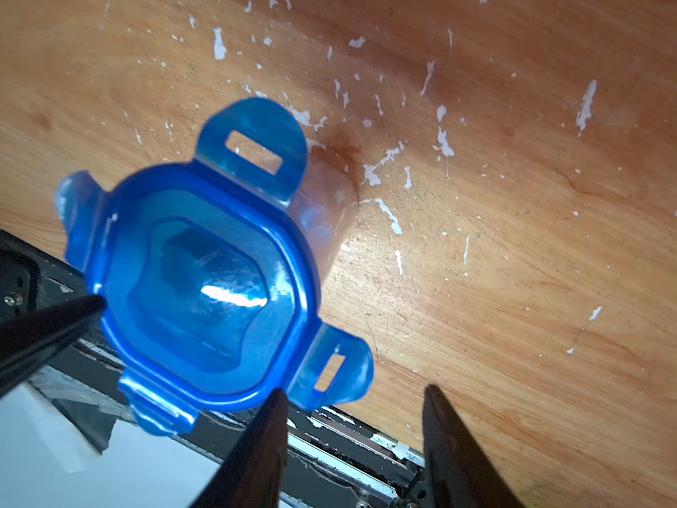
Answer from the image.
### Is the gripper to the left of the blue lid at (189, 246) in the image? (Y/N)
N

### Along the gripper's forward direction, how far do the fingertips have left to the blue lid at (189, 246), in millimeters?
24 millimeters

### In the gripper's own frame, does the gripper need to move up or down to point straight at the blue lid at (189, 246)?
up

